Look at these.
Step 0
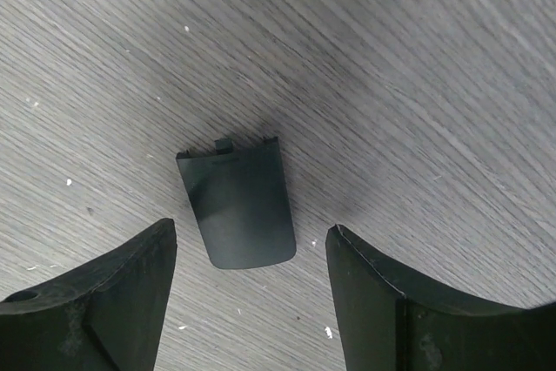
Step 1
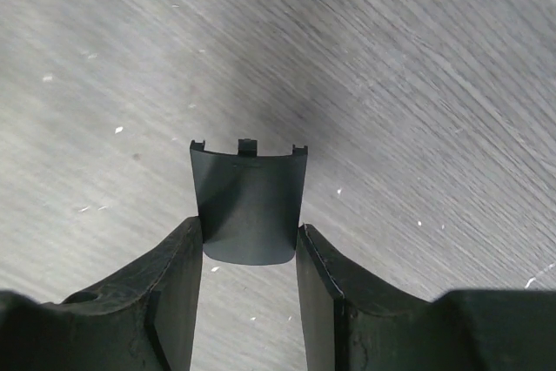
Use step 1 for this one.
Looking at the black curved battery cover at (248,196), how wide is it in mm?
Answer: 38 mm
